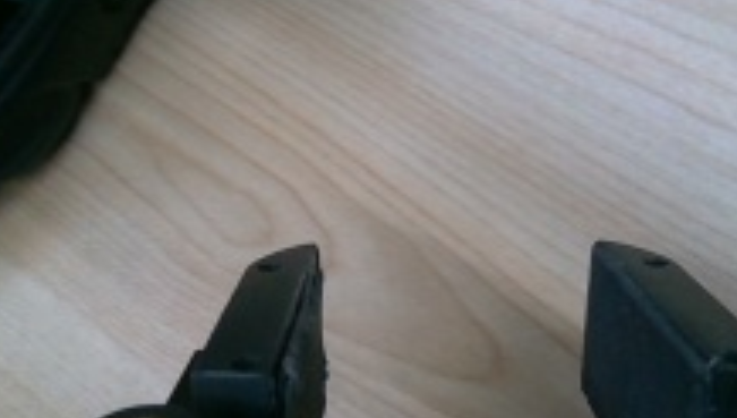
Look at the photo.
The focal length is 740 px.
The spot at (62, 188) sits 15.9 centimetres from the camera.
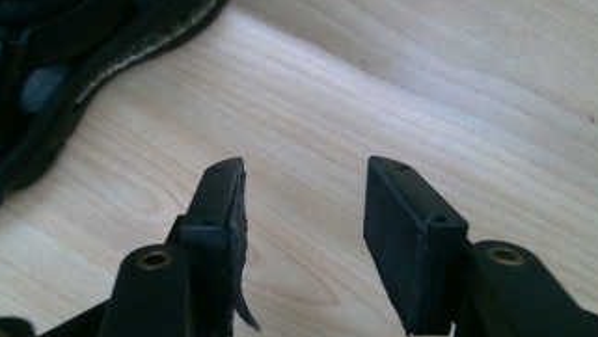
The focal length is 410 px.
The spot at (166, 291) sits 6.1 centimetres from the camera.
